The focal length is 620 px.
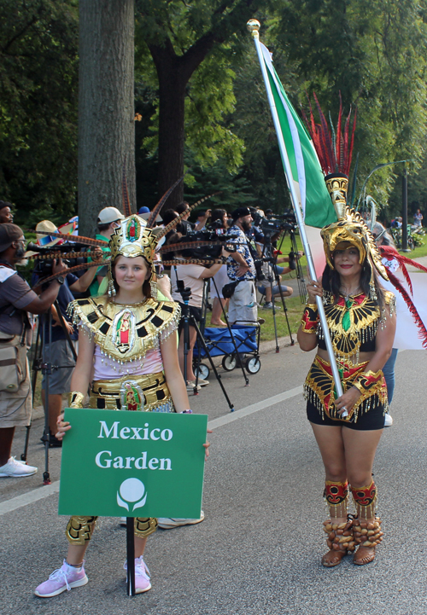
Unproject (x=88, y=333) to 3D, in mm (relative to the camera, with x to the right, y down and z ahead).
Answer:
(-628, 129, 3129)

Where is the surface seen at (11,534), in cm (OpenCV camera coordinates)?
(-124, 139, 383)

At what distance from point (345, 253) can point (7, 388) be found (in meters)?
2.70

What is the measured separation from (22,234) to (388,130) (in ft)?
39.5

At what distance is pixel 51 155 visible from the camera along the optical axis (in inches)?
667

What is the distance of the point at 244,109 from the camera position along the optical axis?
34094 millimetres

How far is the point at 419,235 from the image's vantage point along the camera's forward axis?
36938 millimetres

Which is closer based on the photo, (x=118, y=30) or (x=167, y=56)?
(x=118, y=30)

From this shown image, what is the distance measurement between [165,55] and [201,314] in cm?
892

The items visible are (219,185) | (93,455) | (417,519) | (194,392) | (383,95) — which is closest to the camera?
(93,455)

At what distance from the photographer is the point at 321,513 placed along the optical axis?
399 centimetres

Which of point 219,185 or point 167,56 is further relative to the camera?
point 219,185

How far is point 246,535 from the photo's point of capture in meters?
3.74

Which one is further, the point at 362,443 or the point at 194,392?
the point at 194,392

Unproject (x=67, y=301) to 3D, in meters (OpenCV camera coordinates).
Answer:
(-1.30, -0.05, 5.52)

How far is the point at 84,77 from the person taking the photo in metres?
7.57

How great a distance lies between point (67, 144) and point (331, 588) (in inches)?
624

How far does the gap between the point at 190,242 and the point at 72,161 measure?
50.1 feet

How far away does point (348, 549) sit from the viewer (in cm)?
343

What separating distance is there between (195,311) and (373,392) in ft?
13.2

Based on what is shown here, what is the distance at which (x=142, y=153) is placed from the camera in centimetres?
3381

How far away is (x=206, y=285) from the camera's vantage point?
7477mm

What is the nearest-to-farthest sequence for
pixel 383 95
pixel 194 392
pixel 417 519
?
pixel 417 519 → pixel 194 392 → pixel 383 95
